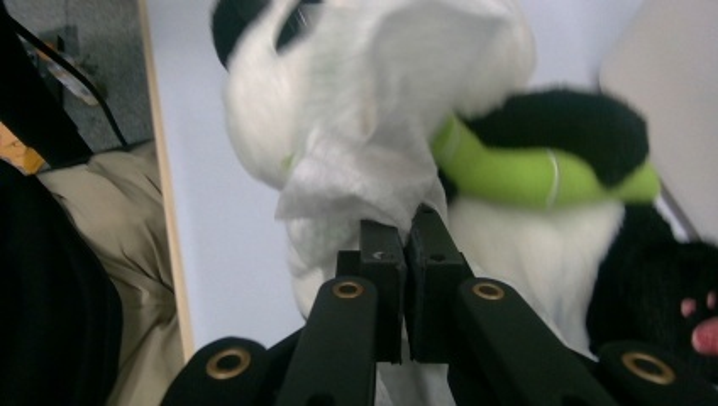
how far apart the white tissue near <364, 170> and the spot at <222, 198>
A: 7 inches B: 3 inches C: 2 inches
Answer:
A
What's the difference between how far the spot at <68, 313> is and how far the spot at <578, 129> is from the camera?
A: 7 inches B: 4 inches
Answer:
A
what is distance between the spot at <68, 313> and the spot at <307, 126>
A: 7 inches B: 17 inches C: 11 inches D: 27 inches
Answer:
C
Is the spot at <307, 126> less than 2 inches out from the lens?
A: Yes B: No
Answer:
B
